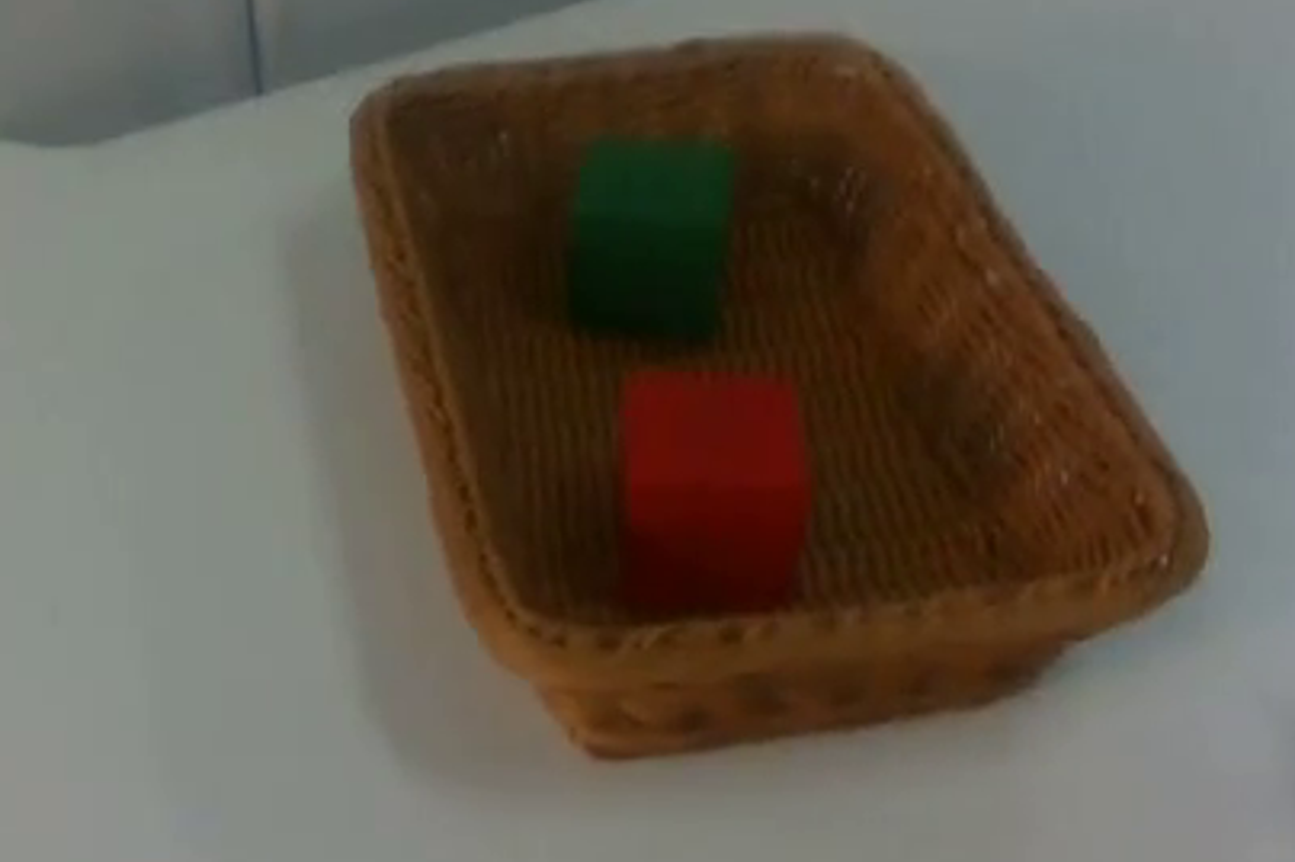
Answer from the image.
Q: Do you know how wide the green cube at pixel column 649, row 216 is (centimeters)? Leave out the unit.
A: 4.9
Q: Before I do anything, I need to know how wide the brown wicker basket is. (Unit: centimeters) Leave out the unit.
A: 19.8
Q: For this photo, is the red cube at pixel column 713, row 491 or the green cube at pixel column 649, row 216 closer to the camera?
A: red cube
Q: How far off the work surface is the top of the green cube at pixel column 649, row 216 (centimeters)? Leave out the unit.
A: 6.2
